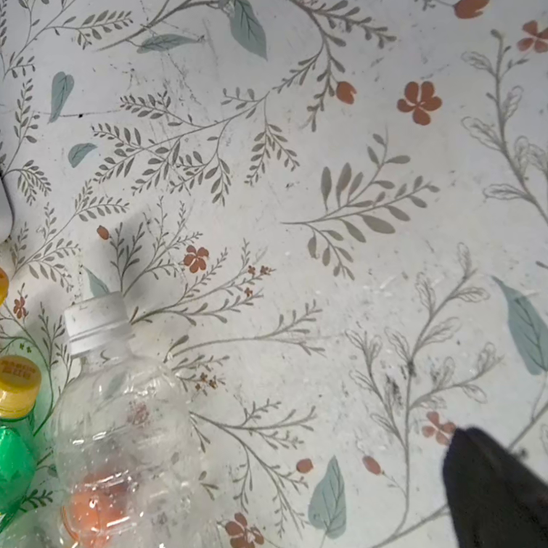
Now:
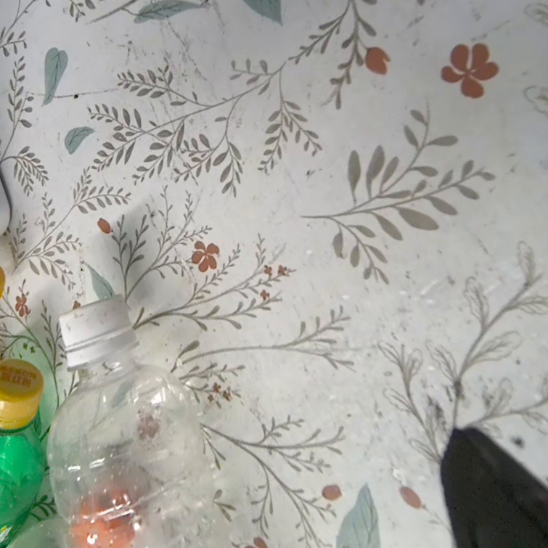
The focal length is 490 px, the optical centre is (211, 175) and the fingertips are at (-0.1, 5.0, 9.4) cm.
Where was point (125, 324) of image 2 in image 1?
[124, 317]
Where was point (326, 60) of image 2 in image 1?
[303, 91]
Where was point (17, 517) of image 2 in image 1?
[9, 506]
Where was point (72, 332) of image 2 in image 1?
[76, 322]
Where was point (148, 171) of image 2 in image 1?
[146, 183]
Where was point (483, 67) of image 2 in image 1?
[430, 101]
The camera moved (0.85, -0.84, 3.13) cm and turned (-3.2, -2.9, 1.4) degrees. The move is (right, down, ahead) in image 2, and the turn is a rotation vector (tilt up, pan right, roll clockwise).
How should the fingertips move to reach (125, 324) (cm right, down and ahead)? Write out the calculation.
In image 1: (124, 317)
Lens distortion: small
Corrected for the turn = (124, 317) rotated by (3.2, 2.9, -1.4) degrees = (154, 289)
Shift in y = 289 − 324 = -35 px
Pixels from centre = 289 − 175 = 114 px
Depth = (focal length × move down − pixels from centre × move ahead) / shift = (490 × (-0.84) − 114 × 3.13) / (-35) = (-411.6 − 356.82) / (-35) = -768.42 / (-35) = 22.0 cm
Right of the camera ≈ -3.8 cm
Down from the camera ≈ 6.3 cm
Offset = (right, down, depth) − fingertips = (-3.8, 6.3, 22.0) − (-0.1, 5.0, 9.4) = (-3.7, 1.3, 12.6) cm
If I closed now, would that point be between the fingertips? no
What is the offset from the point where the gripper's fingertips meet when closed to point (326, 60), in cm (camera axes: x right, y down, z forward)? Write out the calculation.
In image 1: (303, 91)
Lens distortion: small
Corrected for the turn = (303, 91) rotated by (3.2, 2.9, -1.4) degrees = (328, 59)
Shift in x = 328 − 326 = 2 px, too small to triangulate
Depth ≈ 19.2 cm
Right of the camera ≈ 4.5 cm
Down from the camera ≈ -4.2 cm
Offset = (right, down, depth) − fingertips = (4.5, -4.2, 19.2) − (-0.1, 5.0, 9.4) = (4.6, -9.2, 9.8) cm
If I closed now, would that point be between the fingertips? no
